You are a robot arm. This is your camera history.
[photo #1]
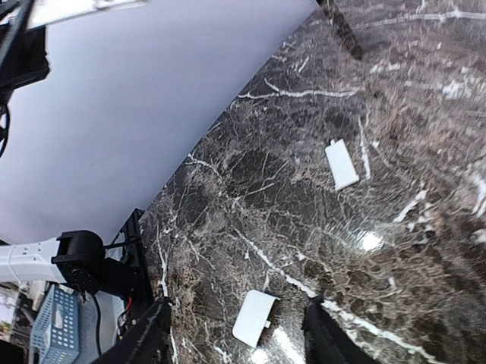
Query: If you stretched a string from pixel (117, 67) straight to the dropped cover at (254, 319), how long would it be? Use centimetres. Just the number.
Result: 48.9
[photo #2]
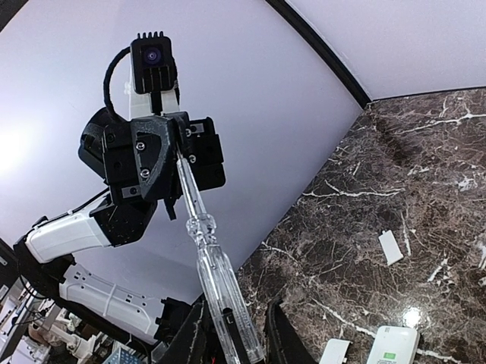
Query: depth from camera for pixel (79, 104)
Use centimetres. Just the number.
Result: 52.6
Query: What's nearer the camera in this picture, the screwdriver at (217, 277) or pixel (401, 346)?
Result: screwdriver at (217, 277)
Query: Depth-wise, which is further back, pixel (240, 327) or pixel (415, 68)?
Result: pixel (415, 68)
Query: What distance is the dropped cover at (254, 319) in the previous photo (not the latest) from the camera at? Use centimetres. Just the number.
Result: 22.7
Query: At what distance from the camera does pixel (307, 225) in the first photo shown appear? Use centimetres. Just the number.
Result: 25.7
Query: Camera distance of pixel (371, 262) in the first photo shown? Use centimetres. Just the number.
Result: 19.0
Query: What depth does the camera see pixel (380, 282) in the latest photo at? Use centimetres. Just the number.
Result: 31.4
